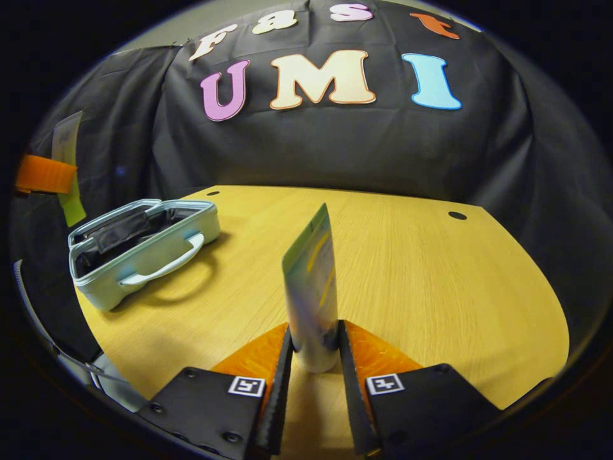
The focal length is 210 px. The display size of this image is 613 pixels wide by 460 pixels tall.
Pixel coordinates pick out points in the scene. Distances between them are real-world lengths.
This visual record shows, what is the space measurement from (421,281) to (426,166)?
1.573ft

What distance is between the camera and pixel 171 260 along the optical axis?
270 millimetres

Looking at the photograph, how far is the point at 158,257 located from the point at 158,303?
0.252 ft

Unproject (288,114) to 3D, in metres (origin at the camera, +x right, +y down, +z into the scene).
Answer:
(-0.069, -0.458, 0.609)

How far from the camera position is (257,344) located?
4.18 inches

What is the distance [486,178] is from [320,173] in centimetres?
59.2

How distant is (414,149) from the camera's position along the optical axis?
52.5 centimetres

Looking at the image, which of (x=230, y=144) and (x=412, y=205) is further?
(x=230, y=144)

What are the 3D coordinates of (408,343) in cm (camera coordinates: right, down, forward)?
(10.1, 12.9, 15.6)

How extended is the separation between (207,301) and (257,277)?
8.0cm

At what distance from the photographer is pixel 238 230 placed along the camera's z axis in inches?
16.40

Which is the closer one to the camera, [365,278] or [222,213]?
[365,278]

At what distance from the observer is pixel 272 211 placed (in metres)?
0.51

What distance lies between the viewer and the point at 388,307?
207mm

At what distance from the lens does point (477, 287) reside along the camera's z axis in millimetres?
208

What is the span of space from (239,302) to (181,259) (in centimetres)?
10.0

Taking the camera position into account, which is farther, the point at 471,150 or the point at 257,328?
the point at 471,150

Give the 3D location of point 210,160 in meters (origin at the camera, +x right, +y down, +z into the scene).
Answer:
(-0.431, -0.354, 0.791)

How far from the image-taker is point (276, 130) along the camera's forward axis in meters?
0.65

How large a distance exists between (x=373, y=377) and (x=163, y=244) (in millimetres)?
313

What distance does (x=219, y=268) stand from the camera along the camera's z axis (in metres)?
0.29

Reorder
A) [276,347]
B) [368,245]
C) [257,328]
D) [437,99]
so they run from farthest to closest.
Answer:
[437,99], [368,245], [257,328], [276,347]

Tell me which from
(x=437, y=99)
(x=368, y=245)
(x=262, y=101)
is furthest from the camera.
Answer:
(x=262, y=101)
